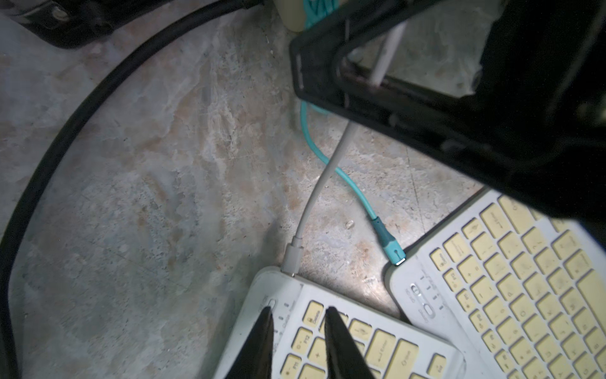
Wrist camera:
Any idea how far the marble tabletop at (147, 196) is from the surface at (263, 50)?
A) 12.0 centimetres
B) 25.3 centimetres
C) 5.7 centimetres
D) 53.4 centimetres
A) 12.0 centimetres
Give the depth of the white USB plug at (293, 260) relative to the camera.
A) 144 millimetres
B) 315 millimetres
A) 144 millimetres
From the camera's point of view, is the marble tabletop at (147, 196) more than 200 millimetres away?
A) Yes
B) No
B) No
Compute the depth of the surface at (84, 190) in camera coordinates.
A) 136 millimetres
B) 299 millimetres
A) 136 millimetres
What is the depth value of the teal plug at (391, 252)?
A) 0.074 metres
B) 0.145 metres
B) 0.145 metres
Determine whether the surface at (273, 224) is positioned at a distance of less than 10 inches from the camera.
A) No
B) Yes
B) Yes
